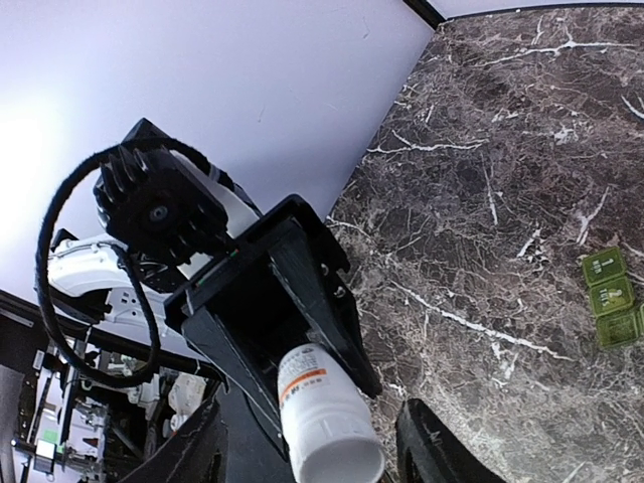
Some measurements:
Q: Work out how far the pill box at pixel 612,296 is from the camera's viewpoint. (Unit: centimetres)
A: 21.5
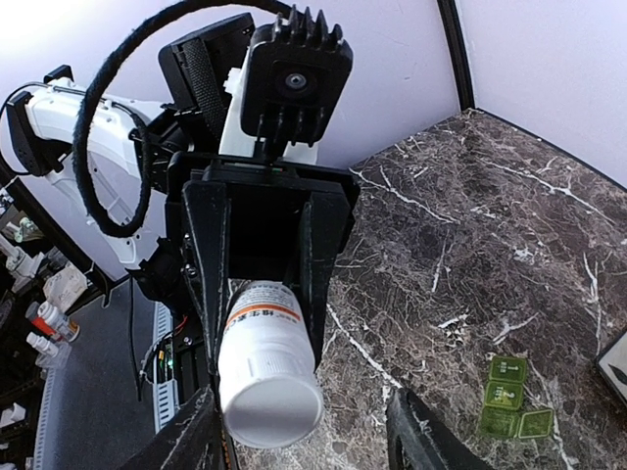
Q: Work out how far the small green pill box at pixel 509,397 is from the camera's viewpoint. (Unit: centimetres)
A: 26.7
